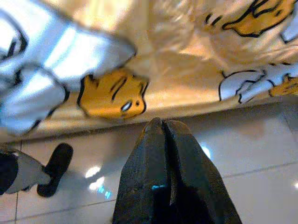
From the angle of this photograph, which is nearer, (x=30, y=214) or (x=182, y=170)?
(x=182, y=170)

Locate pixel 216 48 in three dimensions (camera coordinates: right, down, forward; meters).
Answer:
(0.112, -0.102, 0.304)

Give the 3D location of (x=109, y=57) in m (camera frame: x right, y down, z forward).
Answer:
(-0.060, -0.082, 0.291)

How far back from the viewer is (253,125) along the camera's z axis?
2.607ft

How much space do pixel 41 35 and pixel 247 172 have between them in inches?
30.07

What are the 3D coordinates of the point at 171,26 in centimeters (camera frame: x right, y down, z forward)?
(3.4, -12.0, 26.8)

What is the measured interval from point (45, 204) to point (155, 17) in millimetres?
687

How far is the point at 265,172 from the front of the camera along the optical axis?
0.711 m

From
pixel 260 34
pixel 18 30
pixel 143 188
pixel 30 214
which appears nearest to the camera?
pixel 143 188

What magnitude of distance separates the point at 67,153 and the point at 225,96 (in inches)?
21.83

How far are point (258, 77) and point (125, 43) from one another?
1.063ft

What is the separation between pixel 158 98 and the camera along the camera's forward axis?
0.423 meters

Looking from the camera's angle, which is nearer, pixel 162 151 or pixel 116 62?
pixel 162 151

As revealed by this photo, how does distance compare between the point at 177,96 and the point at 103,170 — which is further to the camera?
the point at 103,170

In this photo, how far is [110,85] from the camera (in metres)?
0.357

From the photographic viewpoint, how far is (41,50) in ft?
0.844

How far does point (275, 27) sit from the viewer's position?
0.920 ft

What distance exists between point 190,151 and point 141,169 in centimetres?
2.0

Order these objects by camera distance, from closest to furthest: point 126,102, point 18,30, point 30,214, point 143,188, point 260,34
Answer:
point 143,188, point 18,30, point 260,34, point 126,102, point 30,214

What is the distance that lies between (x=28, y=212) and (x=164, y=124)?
2.453 ft

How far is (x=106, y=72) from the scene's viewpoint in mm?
319

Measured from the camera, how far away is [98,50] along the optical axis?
27.7 centimetres

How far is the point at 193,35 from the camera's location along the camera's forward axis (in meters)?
0.284
